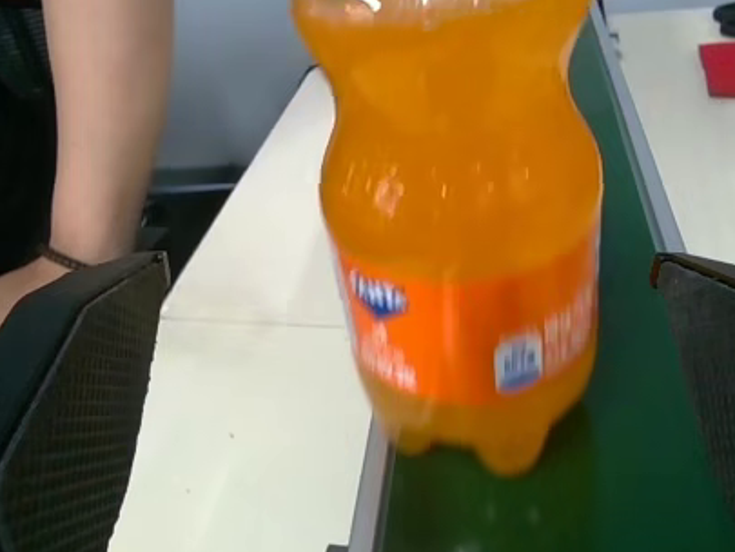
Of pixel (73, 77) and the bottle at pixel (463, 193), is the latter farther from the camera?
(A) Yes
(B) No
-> B
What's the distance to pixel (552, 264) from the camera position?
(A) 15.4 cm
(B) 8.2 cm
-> A
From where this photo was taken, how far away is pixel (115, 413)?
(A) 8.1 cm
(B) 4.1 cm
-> A
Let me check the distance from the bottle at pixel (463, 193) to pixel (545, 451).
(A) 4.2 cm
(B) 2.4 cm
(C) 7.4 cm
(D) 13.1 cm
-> C
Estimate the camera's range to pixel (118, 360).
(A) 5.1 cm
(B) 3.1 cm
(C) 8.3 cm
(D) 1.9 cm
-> C
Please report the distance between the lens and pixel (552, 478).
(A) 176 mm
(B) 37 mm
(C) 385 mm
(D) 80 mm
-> A
